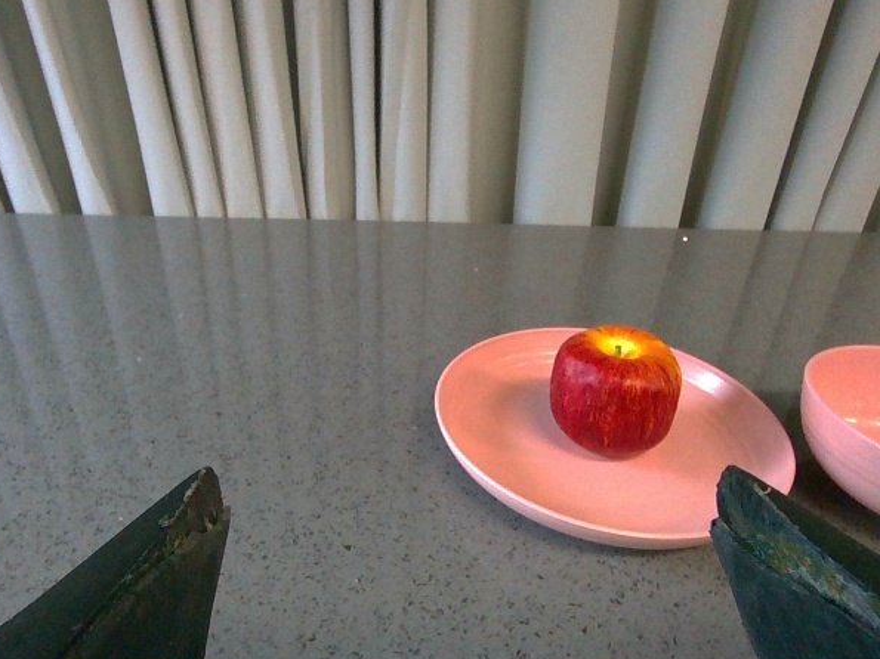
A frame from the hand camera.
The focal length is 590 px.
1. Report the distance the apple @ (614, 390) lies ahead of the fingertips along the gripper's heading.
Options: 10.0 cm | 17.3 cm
17.3 cm
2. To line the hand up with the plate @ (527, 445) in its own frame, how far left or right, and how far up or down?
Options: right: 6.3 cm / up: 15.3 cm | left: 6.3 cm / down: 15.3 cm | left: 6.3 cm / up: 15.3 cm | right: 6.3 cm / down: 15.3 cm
right: 6.3 cm / down: 15.3 cm
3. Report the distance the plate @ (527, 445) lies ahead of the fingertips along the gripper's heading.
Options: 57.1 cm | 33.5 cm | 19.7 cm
19.7 cm
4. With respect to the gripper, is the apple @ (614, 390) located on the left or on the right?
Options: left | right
right
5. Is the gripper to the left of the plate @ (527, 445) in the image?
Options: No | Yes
Yes
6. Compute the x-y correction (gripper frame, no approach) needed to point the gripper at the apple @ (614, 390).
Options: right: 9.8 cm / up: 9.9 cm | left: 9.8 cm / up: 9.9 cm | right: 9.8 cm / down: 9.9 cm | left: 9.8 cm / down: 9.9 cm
right: 9.8 cm / down: 9.9 cm
